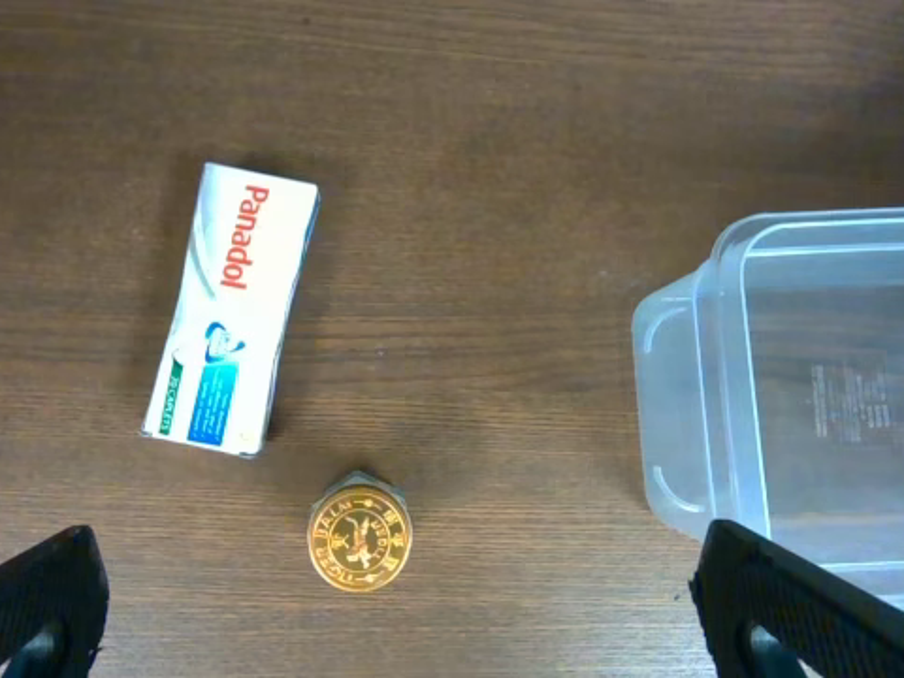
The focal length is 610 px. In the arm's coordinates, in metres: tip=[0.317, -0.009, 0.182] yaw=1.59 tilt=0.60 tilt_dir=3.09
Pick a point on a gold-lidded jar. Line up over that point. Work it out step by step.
Gold-lidded jar: at (360, 528)
Going straight down, the gripper lands at: (382, 471)
Error right in the picture ≈ -0.008 m
Error up in the picture ≈ -0.018 m
Picture right, in the arm's axes = (cos(yaw), sin(yaw)) = (cos(1.59), sin(1.59)) = (-0.019, 1.000)
Picture up, in the arm's axes = (-sin(yaw), cos(yaw)) = (-1.000, -0.019)
Move = error right × picture right + error up × picture up = -0.008 × (-0.019, 1.000) + (-0.018) × (-1.000, -0.019) = (0.018, -0.008) m
Goal = tip + move = (0.317, -0.009) + (0.018, -0.008) = (0.335, -0.017) m
Distance to move = √(0.018² + (-0.008)²) = 0.01970 m
Lined up already (within 0.02 m)? 0.01970 < 0.02, so yes
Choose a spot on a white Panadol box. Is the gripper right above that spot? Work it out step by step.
White Panadol box: at (257, 208)
Going straight down, the gripper lands at: (382, 471)
Error right in the picture ≈ -0.057 m
Error up in the picture ≈ 0.114 m
Picture right, in the arm's axes = (cos(yaw), sin(yaw)) = (cos(1.59), sin(1.59)) = (-0.019, 1.000)
Picture up, in the arm's axes = (-sin(yaw), cos(yaw)) = (-1.000, -0.019)
Move = error right × picture right + error up × picture up = -0.057 × (-0.019, 1.000) + 0.114 × (-1.000, -0.019) = (-0.113, -0.059) m
Goal = tip + move = (0.317, -0.009) + (-0.113, -0.059) = (0.204, -0.068) m
Distance to move = √((-0.113)² + (-0.059)²) = 0.127 m
Lined up (within 0.02 m)? 0.127 ≥ 0.02, so no
